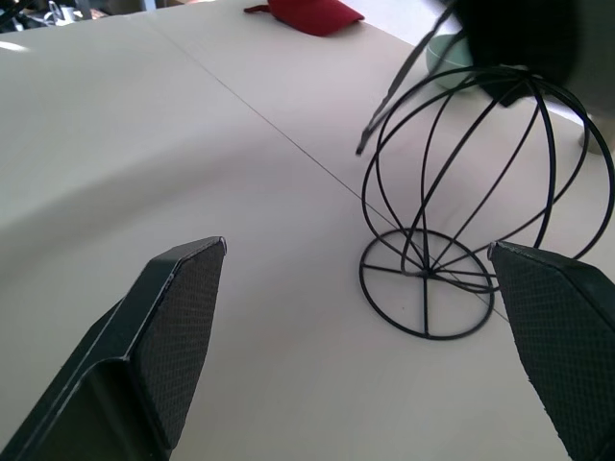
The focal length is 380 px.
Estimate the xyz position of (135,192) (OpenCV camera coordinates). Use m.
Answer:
(-0.163, -0.036, 0.370)

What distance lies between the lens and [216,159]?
1.366ft

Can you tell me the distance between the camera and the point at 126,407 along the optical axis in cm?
6.0

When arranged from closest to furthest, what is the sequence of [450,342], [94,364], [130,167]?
[94,364] → [450,342] → [130,167]

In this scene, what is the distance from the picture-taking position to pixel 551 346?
76 millimetres

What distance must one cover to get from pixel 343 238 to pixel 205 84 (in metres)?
0.33

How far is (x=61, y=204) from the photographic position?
0.35 m

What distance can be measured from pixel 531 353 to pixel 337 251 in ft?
0.84

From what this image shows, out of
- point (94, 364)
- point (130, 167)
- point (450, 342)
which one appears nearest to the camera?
point (94, 364)

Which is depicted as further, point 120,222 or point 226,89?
point 226,89

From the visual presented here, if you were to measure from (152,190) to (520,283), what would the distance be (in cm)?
35.2

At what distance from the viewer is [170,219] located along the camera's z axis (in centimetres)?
34.9

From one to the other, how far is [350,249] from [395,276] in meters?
0.05

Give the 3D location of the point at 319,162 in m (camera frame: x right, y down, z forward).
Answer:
(0.019, -0.074, 0.424)

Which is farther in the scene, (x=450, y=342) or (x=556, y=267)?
(x=450, y=342)

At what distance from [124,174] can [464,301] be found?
13.57 inches

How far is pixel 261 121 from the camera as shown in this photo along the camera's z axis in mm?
476

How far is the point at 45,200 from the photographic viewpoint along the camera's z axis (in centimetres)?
35.3

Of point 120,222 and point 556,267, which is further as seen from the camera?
point 120,222

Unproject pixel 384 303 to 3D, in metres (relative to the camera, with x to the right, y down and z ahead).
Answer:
(0.067, 0.060, 0.310)

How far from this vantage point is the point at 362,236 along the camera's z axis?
13.93 inches

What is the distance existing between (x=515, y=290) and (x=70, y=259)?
323 millimetres

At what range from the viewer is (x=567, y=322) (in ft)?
0.23
